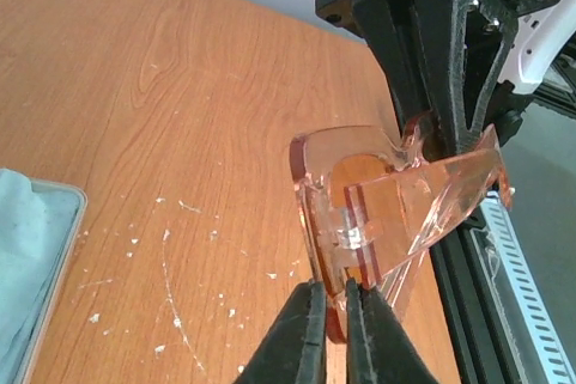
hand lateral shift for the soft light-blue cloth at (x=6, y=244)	left 21 centimeters
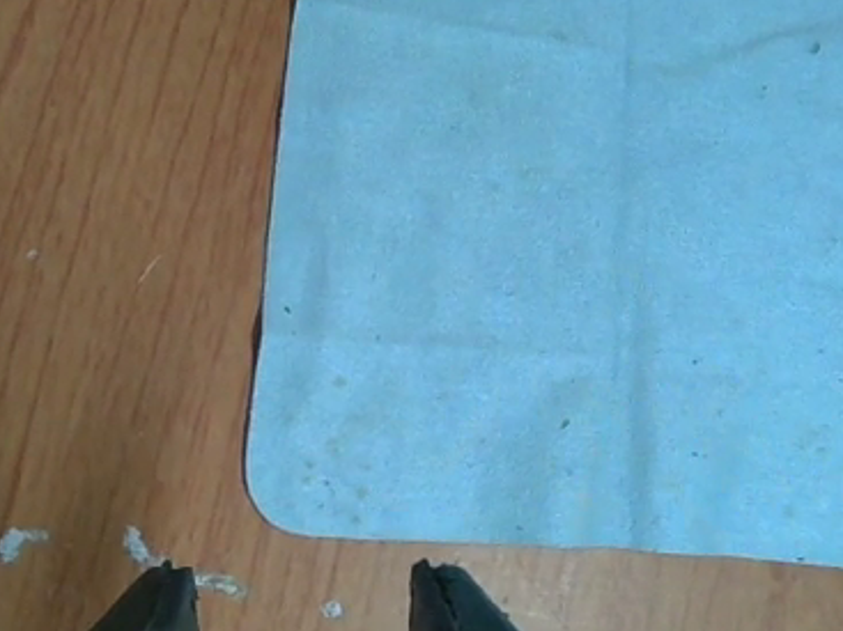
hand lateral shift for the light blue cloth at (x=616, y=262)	right 5 centimeters
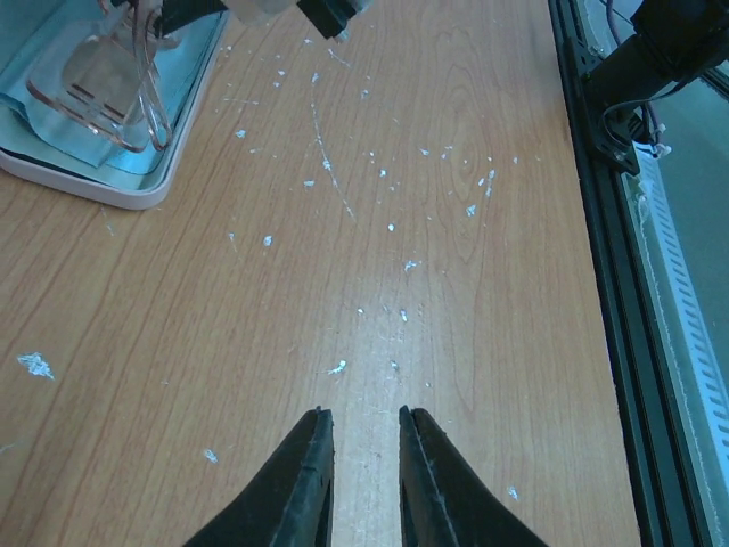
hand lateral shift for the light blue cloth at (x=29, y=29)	left 15 centimeters
